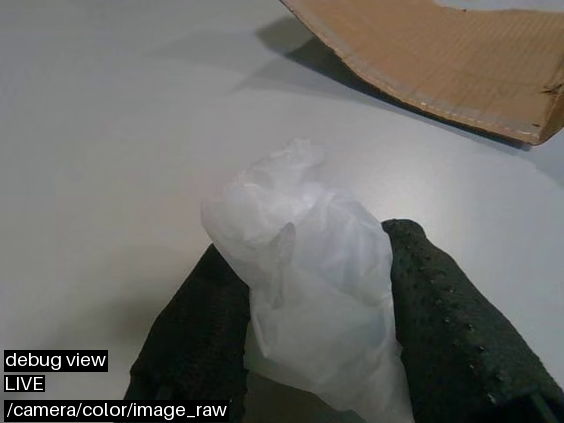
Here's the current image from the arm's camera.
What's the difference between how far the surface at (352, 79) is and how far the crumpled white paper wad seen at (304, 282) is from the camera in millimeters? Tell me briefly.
Something like 146 mm.
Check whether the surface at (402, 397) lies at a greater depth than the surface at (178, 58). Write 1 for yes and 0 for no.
0
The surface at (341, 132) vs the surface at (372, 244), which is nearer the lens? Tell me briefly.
The surface at (372, 244) sits closer.
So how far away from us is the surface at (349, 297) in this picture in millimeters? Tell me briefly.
Maybe 66 mm.
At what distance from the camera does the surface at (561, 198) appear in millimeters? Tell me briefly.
Roughly 144 mm.
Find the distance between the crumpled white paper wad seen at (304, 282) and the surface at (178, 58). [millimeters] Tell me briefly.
Around 221 mm, point to point.
